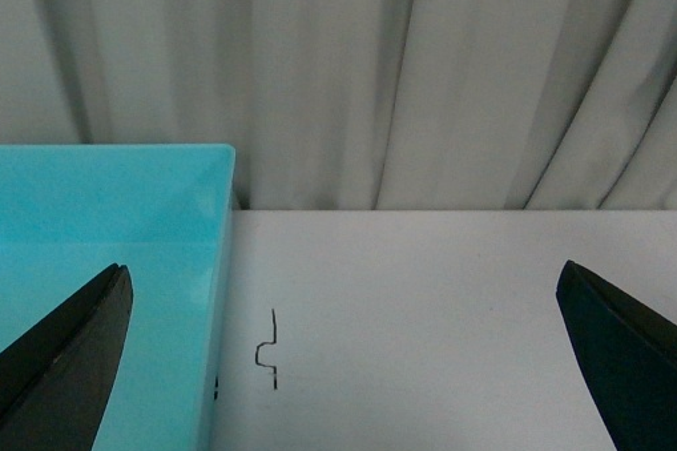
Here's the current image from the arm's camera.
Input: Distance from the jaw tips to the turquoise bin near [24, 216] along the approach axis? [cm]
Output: 30.5 centimeters
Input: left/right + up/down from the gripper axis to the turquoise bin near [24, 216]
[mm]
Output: left: 244 millimeters, down: 212 millimeters
